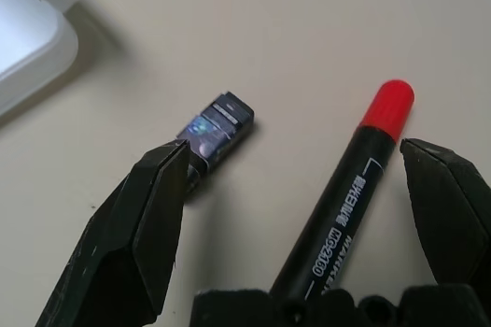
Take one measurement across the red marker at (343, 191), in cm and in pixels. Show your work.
Actual size ≈ 1.7 cm
Endpoints: (327, 183), (368, 205)
Size in pixels = sqrt((368 - 327)^2 + (205 - 183)^2) = 47 px
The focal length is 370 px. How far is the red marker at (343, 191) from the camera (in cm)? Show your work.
Distance = focal length * actual size / size in pixels = 370 * 1.7 / 47 = 13.4 cm
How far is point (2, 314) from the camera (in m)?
0.118
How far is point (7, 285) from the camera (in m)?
0.122
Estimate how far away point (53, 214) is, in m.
0.133
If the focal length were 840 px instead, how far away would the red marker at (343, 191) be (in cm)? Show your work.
Distance = focal length * actual size / size in pixels = 840 * 1.7 / 47 = 30.4 cm
